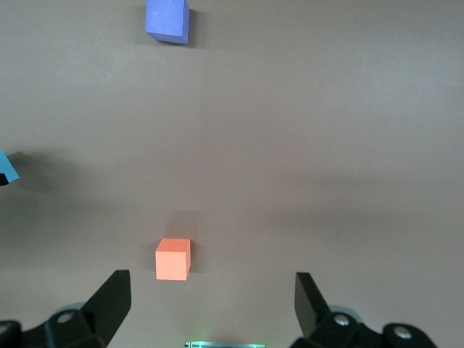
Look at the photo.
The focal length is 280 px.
Q1. Which edge of the blue block at (168, 16), left or right as the camera sees it, should a person grab to hold it at the end nearest the gripper?
A. right
B. left
A1. A

Q2. If the robot collected items in top-down order as shown in the photo, which of the orange block at (172, 251) or the blue block at (168, 16) would be collected earlier?
A. the blue block
B. the orange block
A2. A

